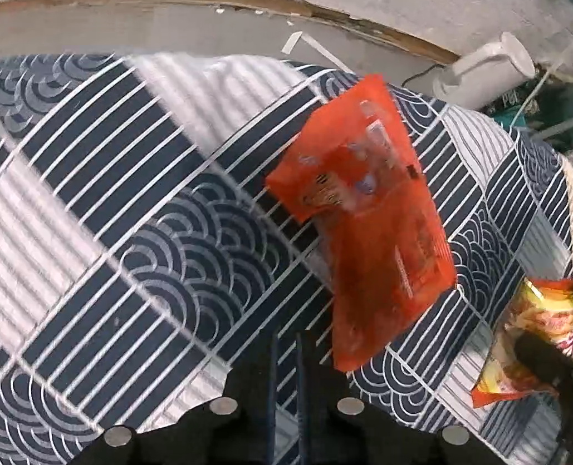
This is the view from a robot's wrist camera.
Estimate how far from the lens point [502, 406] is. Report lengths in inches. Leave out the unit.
9.4
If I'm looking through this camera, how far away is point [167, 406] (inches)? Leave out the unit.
6.1
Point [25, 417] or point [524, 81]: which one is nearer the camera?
point [25, 417]
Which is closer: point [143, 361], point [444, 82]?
point [143, 361]
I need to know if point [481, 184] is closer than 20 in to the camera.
Yes
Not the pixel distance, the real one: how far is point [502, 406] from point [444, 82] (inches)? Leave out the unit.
30.2
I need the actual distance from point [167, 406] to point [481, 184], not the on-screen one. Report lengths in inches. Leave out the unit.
10.7
